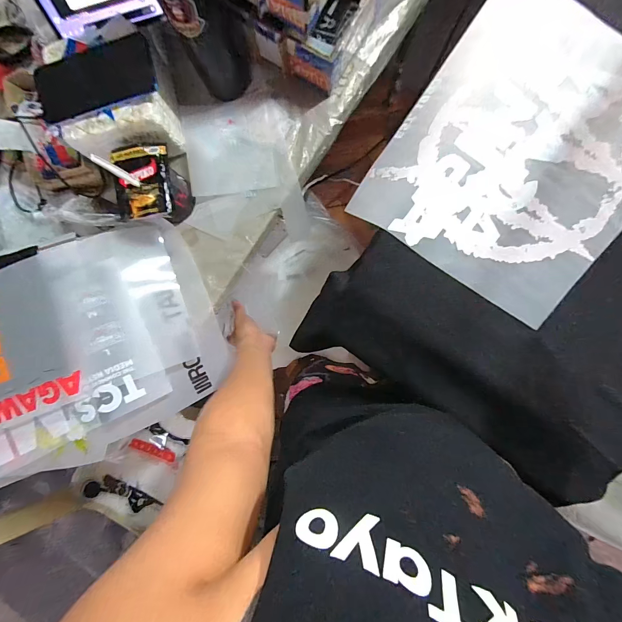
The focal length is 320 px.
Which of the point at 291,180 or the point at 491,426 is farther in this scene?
the point at 291,180

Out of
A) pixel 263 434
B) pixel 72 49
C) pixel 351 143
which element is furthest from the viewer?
pixel 351 143

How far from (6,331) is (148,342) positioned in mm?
203

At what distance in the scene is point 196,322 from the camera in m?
0.569

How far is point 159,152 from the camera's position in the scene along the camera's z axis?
479 mm

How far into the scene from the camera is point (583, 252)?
40.3 centimetres

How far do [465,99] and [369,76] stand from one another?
0.730ft

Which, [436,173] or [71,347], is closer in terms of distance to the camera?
[436,173]

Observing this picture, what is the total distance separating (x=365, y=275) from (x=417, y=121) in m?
0.218

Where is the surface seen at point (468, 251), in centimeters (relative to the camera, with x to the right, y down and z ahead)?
(19.6, -7.3, 41.4)

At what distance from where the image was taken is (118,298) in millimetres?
509

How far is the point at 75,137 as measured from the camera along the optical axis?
47.0 centimetres

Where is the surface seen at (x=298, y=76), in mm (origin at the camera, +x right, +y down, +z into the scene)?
(-21, -396, 563)

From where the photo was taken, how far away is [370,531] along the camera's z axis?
0.190 meters

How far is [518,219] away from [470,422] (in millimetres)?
261

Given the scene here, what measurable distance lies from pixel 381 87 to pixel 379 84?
0.012 meters

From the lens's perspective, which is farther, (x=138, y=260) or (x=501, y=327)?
(x=138, y=260)

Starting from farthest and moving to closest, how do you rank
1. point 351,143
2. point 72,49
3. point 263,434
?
point 351,143, point 72,49, point 263,434

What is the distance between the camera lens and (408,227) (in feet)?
1.365

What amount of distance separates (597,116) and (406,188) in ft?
0.759

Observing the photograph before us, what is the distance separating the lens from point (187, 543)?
20.7 centimetres

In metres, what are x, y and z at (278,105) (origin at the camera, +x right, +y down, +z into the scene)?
(-0.056, -0.353, 0.569)

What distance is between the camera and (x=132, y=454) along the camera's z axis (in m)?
0.995
